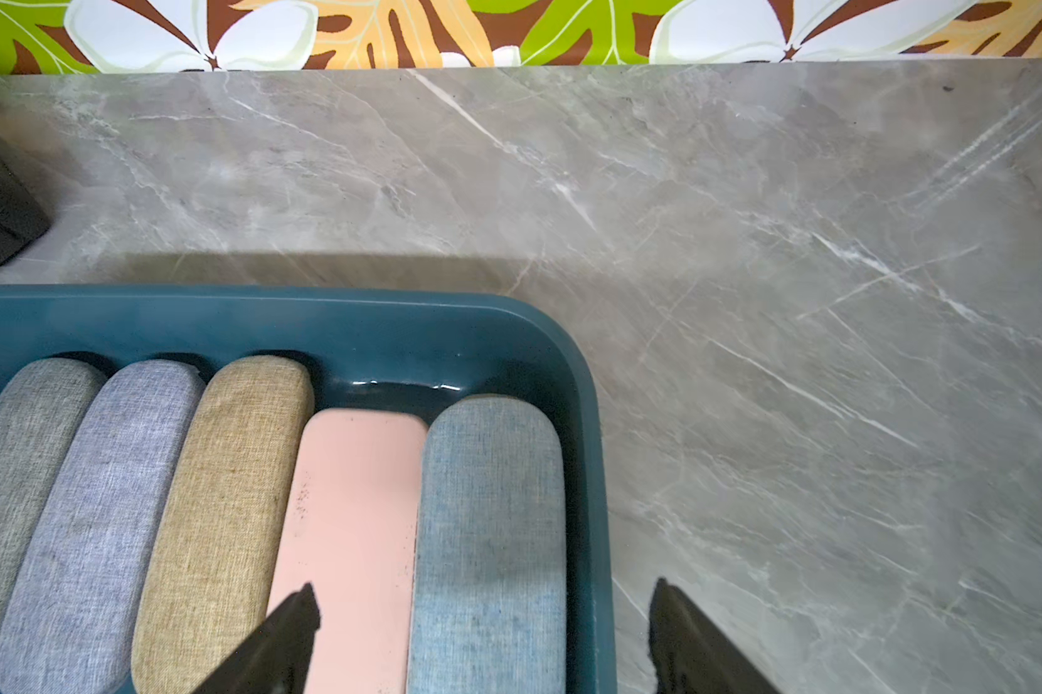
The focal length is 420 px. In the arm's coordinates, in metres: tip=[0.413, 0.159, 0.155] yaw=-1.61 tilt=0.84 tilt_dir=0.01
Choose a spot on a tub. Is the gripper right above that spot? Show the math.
Tub: at (240, 302)
Where the gripper would land: (485, 592)
Offset right in the image ≈ -0.121 m
Offset up in the image ≈ 0.119 m
Image right, in the arm's axes = (cos(yaw), sin(yaw)) = (cos(-1.61), sin(-1.61)) = (-0.039, -0.999)
Image up, in the arm's axes = (-sin(yaw), cos(yaw)) = (0.999, -0.039)
Move = offset right · image right + offset up · image up = -0.121 · (-0.039, -0.999) + 0.119 · (0.999, -0.039) = (0.124, 0.116) m
Goal = tip + move = (0.413, 0.159) + (0.124, 0.116) = (0.537, 0.275) m
Distance to move = √(0.124² + 0.116²) = 0.170 m
Lined up (within 0.02 m)? 0.170 ≥ 0.02, so no
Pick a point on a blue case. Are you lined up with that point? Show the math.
Blue case: at (491, 514)
Where the gripper would land: (485, 592)
Offset right in the image ≈ 0.002 m
Offset up in the image ≈ 0.026 m
Image right, in the arm's axes = (cos(yaw), sin(yaw)) = (cos(-1.61), sin(-1.61)) = (-0.039, -0.999)
Image up, in the arm's axes = (-sin(yaw), cos(yaw)) = (0.999, -0.039)
Move = offset right · image right + offset up · image up = 0.002 · (-0.039, -0.999) + 0.026 · (0.999, -0.039) = (0.026, -0.003) m
Goal = tip + move = (0.413, 0.159) + (0.026, -0.003) = (0.439, 0.156) m
Distance to move = √(0.026² + (-0.003)²) = 0.026 m
Lined up (within 0.02 m)? 0.026 ≥ 0.02, so no
